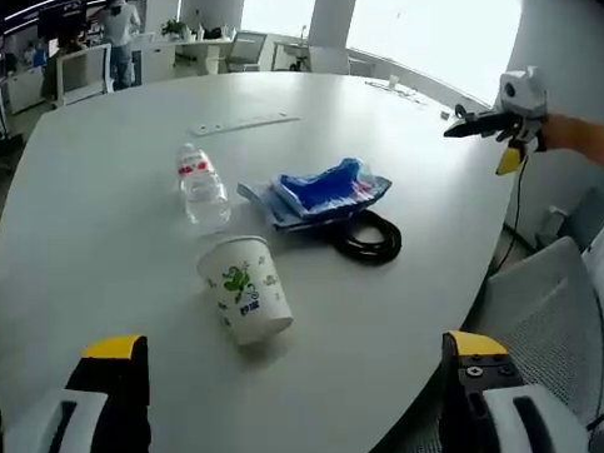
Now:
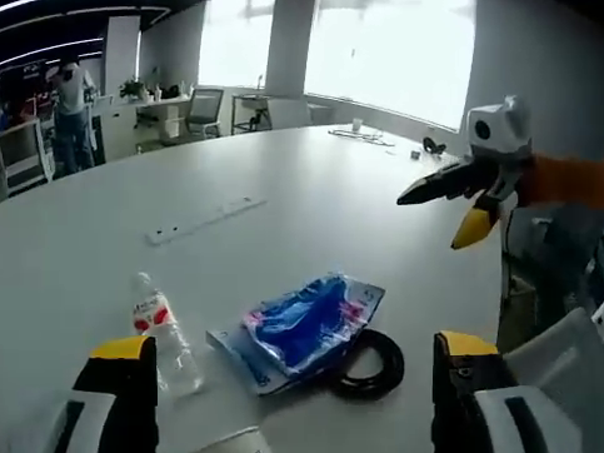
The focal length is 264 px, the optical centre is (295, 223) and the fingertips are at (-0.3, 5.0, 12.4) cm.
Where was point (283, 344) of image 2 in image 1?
[301, 197]
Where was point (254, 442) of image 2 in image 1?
[261, 249]
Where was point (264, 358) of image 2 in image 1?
[284, 205]
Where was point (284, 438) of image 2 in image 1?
[289, 274]
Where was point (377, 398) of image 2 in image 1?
[373, 265]
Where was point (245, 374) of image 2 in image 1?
[266, 212]
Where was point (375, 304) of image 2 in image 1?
[383, 191]
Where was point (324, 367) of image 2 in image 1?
[333, 219]
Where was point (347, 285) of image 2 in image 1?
[359, 168]
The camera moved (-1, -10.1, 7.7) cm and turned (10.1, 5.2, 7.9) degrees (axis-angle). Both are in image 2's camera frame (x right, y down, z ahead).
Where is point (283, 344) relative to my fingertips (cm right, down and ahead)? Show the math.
Match in image 1: (301, 197)
Lens distortion: too large to triangulate
Depth by eye ≈ 25.3 cm
Right of the camera ≈ -1.2 cm
Down from the camera ≈ 12.6 cm
Offset = (right, down, depth) - fingertips = (-1.2, 12.6, 25.3) - (-0.3, 5.0, 12.4) = (-0.9, 7.6, 12.9) cm
Would the fingertips close on that exact spot? no
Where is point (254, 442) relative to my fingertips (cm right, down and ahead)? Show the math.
Match in image 1: (261, 249)
Lens distortion: too large to triangulate
Depth by eye ≈ 15.2 cm
Right of the camera ≈ -3.2 cm
Down from the camera ≈ 17.2 cm
Offset = (right, down, depth) - fingertips = (-3.2, 17.2, 15.2) - (-0.3, 5.0, 12.4) = (-2.9, 12.2, 2.8) cm
Would the fingertips close on that exact spot? no
